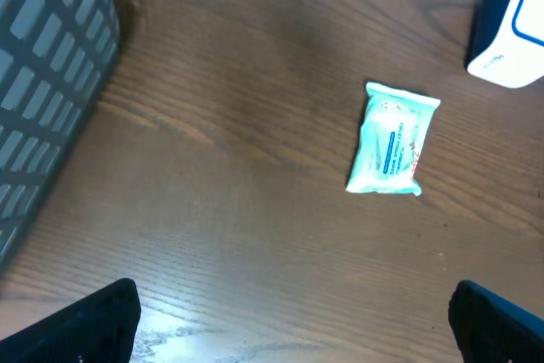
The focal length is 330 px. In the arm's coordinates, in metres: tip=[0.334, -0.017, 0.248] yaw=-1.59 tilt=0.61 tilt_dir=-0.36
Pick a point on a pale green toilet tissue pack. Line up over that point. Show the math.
Pale green toilet tissue pack: pixel (401, 110)
Spot straight below the gripper: (234, 241)
Error right in the image ≈ 0.177 m
Error up in the image ≈ 0.146 m
Image right, in the arm's axes = (cos(yaw), sin(yaw)) = (cos(-1.59), sin(-1.59)) = (-0.019, -1.000)
Image up, in the arm's axes = (-sin(yaw), cos(yaw)) = (1.000, -0.019)
Move = error right × image right + error up × image up = 0.177 × (-0.019, -1.000) + 0.146 × (1.000, -0.019) = (0.143, -0.180) m
Goal = tip + move = (0.334, -0.017) + (0.143, -0.180) = (0.477, -0.197) m
Distance to move = √(0.143² + (-0.180)²) = 0.230 m
Lined up before the move (within 0.02 m)? 0.230 ≥ 0.02, so no
